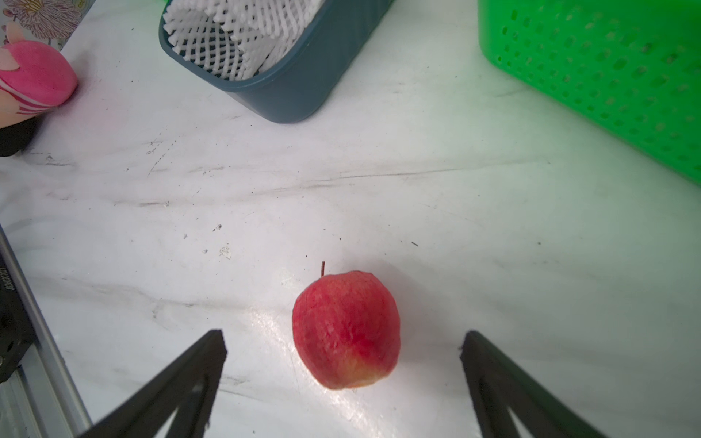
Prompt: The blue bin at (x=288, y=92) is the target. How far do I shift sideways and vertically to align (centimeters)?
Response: left 4.1, then up 8.0

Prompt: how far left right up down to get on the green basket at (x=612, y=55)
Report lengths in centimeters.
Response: right 11.6, then up 9.6

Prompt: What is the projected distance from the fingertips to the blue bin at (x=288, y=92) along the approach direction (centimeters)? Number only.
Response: 13.4

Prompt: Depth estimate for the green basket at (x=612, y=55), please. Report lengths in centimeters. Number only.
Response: 10.6

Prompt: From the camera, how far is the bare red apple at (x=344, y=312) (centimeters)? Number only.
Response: 11.9

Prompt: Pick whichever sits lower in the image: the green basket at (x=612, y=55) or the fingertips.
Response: the fingertips

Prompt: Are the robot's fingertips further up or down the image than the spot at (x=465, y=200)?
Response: down

